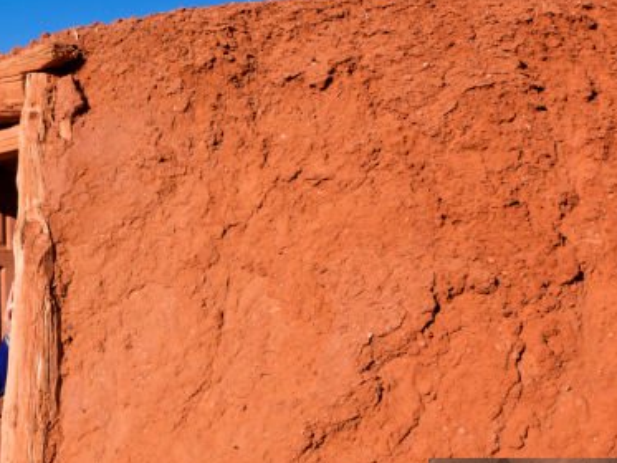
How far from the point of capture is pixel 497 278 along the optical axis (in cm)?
318

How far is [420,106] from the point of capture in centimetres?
346

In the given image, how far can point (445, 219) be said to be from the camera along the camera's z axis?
10.8 feet

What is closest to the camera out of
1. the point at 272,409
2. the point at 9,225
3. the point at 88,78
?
the point at 272,409

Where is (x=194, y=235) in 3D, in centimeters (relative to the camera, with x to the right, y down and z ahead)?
(-35, 1, 339)

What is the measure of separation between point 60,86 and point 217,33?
546mm

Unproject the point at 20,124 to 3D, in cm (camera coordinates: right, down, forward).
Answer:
(-95, -35, 367)

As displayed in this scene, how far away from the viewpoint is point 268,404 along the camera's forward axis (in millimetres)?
3105

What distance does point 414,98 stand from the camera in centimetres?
348

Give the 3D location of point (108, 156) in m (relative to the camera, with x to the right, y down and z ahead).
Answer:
(-0.64, -0.24, 3.53)

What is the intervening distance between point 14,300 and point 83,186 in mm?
421

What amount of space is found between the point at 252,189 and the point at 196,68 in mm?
487

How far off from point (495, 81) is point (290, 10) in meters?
0.80

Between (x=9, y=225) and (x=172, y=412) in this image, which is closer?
(x=172, y=412)

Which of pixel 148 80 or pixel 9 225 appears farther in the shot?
pixel 9 225

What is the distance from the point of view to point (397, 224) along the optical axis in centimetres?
327

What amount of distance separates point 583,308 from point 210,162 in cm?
120

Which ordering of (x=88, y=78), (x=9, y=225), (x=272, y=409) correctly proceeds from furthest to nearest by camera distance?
1. (x=9, y=225)
2. (x=88, y=78)
3. (x=272, y=409)

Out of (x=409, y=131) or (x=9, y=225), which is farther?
(x=9, y=225)

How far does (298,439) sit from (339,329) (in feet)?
1.10

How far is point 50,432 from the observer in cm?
332

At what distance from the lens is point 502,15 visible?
3.73 metres

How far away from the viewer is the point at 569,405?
3.03m
